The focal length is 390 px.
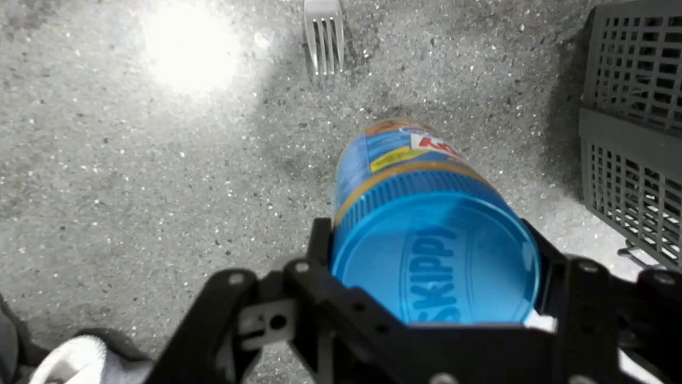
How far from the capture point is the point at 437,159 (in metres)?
0.155

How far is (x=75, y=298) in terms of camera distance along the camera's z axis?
309mm

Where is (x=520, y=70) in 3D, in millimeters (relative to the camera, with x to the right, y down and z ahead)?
(115, -80, 255)

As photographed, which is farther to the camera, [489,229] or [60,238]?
[60,238]

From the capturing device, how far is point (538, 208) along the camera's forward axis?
29.3 cm

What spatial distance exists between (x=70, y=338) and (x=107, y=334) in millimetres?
31

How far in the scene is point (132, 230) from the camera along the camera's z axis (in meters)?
0.289

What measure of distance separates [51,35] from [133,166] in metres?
0.090

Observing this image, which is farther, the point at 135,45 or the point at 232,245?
the point at 232,245

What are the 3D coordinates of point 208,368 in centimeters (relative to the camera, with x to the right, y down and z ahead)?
(-2.8, 3.6, 8.1)

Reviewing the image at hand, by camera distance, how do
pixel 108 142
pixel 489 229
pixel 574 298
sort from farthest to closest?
1. pixel 108 142
2. pixel 489 229
3. pixel 574 298

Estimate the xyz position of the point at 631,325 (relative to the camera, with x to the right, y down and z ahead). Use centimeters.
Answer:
(8.3, 3.8, 11.4)

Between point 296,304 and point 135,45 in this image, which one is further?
point 135,45

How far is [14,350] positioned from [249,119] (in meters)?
0.269

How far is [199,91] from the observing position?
0.253 m

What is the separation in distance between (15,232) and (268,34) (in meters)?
0.235

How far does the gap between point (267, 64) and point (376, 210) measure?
157mm

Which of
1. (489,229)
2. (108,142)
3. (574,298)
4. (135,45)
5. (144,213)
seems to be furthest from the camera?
(144,213)

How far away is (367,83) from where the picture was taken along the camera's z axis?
0.255 meters

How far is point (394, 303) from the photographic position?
14.1 centimetres

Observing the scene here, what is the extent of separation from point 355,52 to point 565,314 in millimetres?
200

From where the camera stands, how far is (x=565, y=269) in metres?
0.121

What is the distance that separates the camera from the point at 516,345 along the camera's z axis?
0.090m
